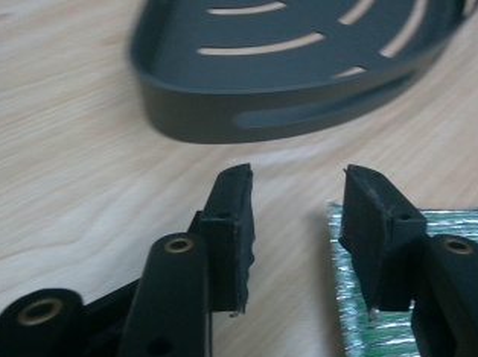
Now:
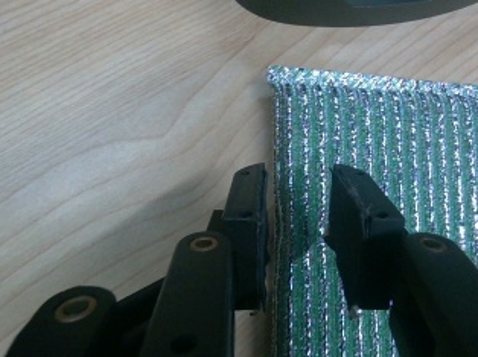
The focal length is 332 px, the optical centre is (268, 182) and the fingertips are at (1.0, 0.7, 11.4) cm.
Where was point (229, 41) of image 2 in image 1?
[144, 160]
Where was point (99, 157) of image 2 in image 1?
[13, 263]
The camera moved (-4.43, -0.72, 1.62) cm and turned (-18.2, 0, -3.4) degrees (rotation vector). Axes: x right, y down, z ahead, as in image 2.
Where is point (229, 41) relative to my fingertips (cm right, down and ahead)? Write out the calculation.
Match in image 1: (144, 160)
Lens distortion: small
With the camera's turn undone = (144, 160) rotated by (18.2, 0, 3.4) degrees = (139, 40)
Disparity in x = 139 - 229 = -90 px
Pixels from centre = 139 - 268 = -129 px
Depth = (focal length * move right - pixels from centre * move ahead) / disparity = (332 * (-4.43) - (-129) * 1.62) / (-90) = (-1470.76 - (-208.98)) / (-90) = -1261.78 / (-90) = 14.0 cm
Right of the camera = (x - centre x) * depth / focal length = (229 - 268) * 14.0 / 332 = -1.6 cm
Down from the camera = (y - centre y) * depth / focal length = (41 - 182) * 14.0 / 332 = -5.9 cm
Offset = (right, down, depth) - fingertips = (-1.6, -5.9, 14.0) - (1.0, 0.7, 11.4) = (-2.6, -6.6, 2.6) cm
Would the fingertips close on that exact spot? no
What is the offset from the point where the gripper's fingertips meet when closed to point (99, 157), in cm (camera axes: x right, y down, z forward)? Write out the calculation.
Match in image 1: (13, 263)
Lens distortion: small
With the camera's turn undone = (13, 263) rotated by (18.2, 0, 3.4) degrees = (17, 141)
Disparity in x = 17 - 99 = -82 px
Pixels from centre = 17 - 268 = -251 px
Depth = (focal length * move right - pixels from centre * move ahead) / disparity = (332 * (-4.43) - (-251) * 1.62) / (-82) = (-1470.76 - (-406.62)) / (-82) = -1064.14 / (-82) = 13.0 cm
Right of the camera = (x - centre x) * depth / focal length = (99 - 268) * 13.0 / 332 = -6.6 cm
Down from the camera = (y - centre y) * depth / focal length = (157 - 182) * 13.0 / 332 = -1.0 cm
Offset = (right, down, depth) - fingertips = (-6.6, -1.0, 13.0) - (1.0, 0.7, 11.4) = (-7.6, -1.7, 1.6) cm
Would the fingertips close on that exact spot? no
